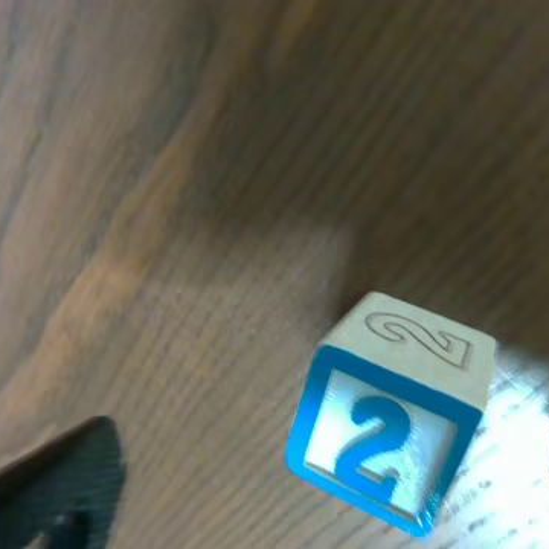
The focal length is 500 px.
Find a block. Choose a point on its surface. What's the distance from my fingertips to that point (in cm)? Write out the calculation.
Where the fingertips would meet: pixel (331, 454), depth ≈ 9.5 cm
Block: pixel (395, 391), depth ≈ 8.0 cm
Forward = object depth − fingertip depth = 8.0 − 9.5 = -1.5 cm
Right of the fingertips ≈ 1.0 cm
Down from the fingertips ≈ -1.6 cm
Total distance = √(forward² + right² + down²) = √((-1.5)² + 1.0² + (-1.6)²) = 2.4 cm
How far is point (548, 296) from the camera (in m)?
0.097
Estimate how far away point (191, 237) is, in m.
0.125
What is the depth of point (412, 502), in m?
0.085
